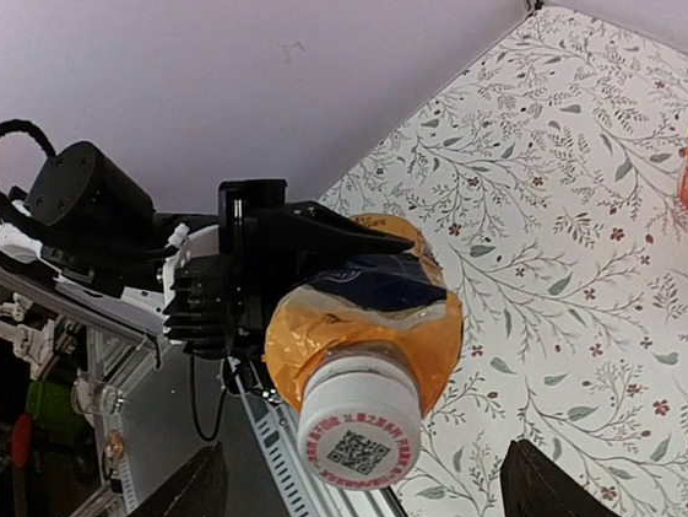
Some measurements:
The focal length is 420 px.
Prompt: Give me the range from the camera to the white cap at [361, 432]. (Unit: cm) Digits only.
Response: 8.8

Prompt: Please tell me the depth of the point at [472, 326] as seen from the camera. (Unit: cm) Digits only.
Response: 45.6

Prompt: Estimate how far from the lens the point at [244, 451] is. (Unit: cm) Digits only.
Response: 54.7

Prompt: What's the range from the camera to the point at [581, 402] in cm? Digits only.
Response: 35.2

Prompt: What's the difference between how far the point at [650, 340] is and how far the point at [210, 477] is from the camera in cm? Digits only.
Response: 25.1

